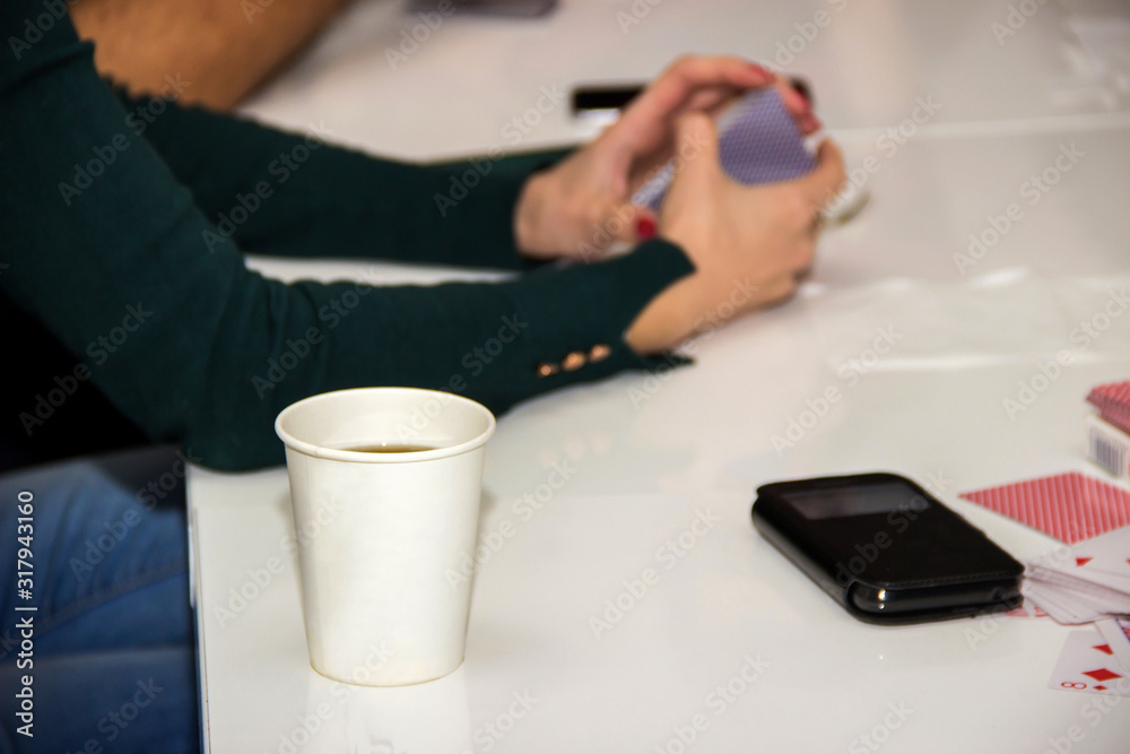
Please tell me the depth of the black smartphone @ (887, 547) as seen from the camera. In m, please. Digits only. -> 0.592
